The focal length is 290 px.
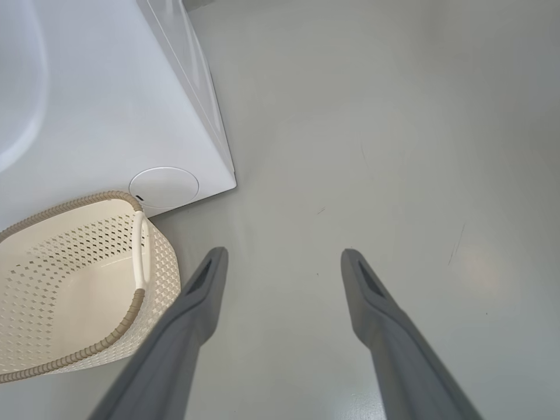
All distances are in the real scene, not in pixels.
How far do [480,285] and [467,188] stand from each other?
14.8 centimetres

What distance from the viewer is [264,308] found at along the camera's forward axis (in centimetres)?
41.0

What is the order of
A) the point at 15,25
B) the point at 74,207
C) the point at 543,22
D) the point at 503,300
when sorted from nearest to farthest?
the point at 15,25, the point at 503,300, the point at 74,207, the point at 543,22

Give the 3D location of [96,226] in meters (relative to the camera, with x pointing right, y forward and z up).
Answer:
(-0.288, 0.439, -0.026)

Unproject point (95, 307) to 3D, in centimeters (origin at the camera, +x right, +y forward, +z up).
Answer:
(-31.1, 47.0, -16.6)

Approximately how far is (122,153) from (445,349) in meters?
0.478

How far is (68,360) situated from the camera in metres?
0.276

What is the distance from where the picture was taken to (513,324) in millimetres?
339

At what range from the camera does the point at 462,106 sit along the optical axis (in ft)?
1.660

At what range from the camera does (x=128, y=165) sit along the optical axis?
39.4 cm

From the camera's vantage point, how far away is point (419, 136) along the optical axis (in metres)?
0.495

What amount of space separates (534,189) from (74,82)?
0.605 metres

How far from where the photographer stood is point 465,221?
0.410 m

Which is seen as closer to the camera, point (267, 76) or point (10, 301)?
point (10, 301)

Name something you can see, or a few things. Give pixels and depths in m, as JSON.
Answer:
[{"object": "round cover", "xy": [163, 188], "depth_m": 0.453}]

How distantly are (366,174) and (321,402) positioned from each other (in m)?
0.337

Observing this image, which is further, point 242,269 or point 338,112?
point 338,112

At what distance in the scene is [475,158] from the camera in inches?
17.83
